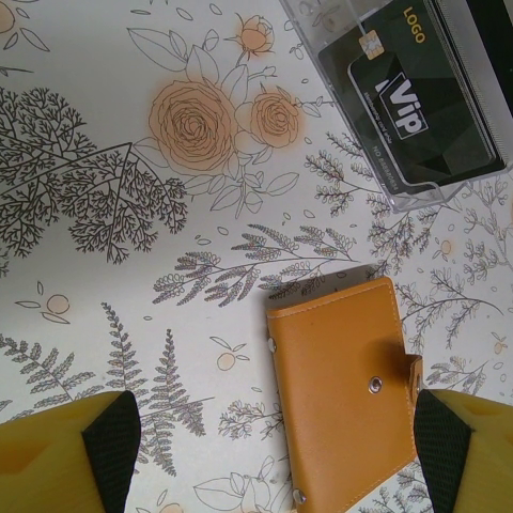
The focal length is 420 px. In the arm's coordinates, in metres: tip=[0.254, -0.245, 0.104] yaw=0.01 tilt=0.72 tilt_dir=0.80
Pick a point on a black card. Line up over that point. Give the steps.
Black card: at (419, 107)
Going straight down, the gripper lands at: (160, 349)
Offset right in the picture ≈ 0.114 m
Offset up in the picture ≈ 0.109 m
Picture right, in the arm's axes = (cos(yaw), sin(yaw)) = (cos(0.01), sin(0.01)) = (1.000, 0.010)
Picture up, in the arm's axes = (-sin(yaw), cos(yaw)) = (-0.010, 1.000)
Move = offset right × picture right + offset up × picture up = 0.114 × (1.000, 0.010) + 0.109 × (-0.010, 1.000) = (0.113, 0.110) m
New position = tip + move = (0.254, -0.245) + (0.113, 0.110) = (0.367, -0.135) m
Length of the move = √(0.113² + 0.110²) = 0.158 m
Already lined up (within 0.02 m)? 0.158 ≥ 0.02, so no
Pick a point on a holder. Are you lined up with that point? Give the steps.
Holder: at (345, 394)
Going straight down, the gripper lands at: (160, 349)
Offset right in the picture ≈ 0.087 m
Offset up in the picture ≈ -0.030 m
Picture right, in the arm's axes = (cos(yaw), sin(yaw)) = (cos(0.01), sin(0.01)) = (1.000, 0.010)
Picture up, in the arm's axes = (-sin(yaw), cos(yaw)) = (-0.010, 1.000)
Move = offset right × picture right + offset up × picture up = 0.087 × (1.000, 0.010) + (-0.030) × (-0.010, 1.000) = (0.087, -0.029) m
New position = tip + move = (0.254, -0.245) + (0.087, -0.029) = (0.341, -0.274) m
Length of the move = √(0.087² + (-0.029)²) = 0.092 m
Lined up (within 0.02 m)? 0.092 ≥ 0.02, so no
